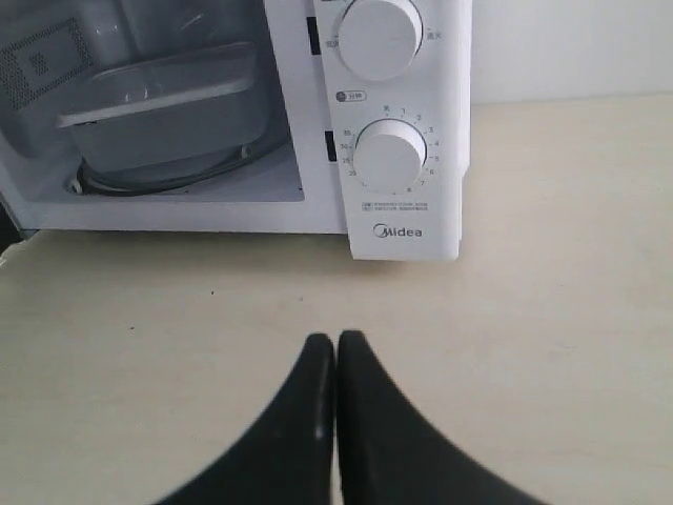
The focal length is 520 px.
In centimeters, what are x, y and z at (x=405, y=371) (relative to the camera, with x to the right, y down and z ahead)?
(4.5, 8.9, 33.2)

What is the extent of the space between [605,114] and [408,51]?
0.399 metres

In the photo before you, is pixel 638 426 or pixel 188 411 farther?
pixel 188 411

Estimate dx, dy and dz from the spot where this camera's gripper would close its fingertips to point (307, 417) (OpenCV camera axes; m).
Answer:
(-0.004, -0.003, -0.040)

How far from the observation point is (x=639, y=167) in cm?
48.6

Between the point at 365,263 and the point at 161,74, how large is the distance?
280mm

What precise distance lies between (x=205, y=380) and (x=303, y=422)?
29.2 cm

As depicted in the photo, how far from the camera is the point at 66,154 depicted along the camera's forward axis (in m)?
0.541

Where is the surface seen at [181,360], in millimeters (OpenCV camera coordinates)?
(-109, 91, 369)

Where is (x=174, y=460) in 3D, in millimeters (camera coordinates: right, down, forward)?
(-93, 133, 304)

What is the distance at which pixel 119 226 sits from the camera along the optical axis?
19.00 inches

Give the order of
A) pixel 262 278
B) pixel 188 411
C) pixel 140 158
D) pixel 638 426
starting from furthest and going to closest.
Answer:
pixel 140 158 > pixel 262 278 > pixel 188 411 > pixel 638 426

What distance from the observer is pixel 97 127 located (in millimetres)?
470

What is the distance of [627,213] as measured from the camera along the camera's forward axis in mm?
434

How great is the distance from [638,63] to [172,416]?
57.8cm

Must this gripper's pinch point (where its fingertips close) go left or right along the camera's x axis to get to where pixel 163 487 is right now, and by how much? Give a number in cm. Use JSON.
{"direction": "left", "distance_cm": 9.5}

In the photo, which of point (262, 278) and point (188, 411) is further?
point (262, 278)

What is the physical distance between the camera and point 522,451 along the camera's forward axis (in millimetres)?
279

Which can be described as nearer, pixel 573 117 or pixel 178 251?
pixel 178 251

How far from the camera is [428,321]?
1.199ft

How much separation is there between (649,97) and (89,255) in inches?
24.60

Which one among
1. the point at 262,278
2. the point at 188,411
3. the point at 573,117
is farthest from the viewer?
the point at 573,117

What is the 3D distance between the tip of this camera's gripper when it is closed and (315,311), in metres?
0.270

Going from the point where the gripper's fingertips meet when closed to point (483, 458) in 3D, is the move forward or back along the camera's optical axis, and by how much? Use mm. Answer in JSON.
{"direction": "forward", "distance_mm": 159}

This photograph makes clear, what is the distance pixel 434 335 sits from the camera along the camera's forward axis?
0.354 meters

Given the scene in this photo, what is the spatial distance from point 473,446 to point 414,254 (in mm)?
141

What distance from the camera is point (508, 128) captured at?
590 mm
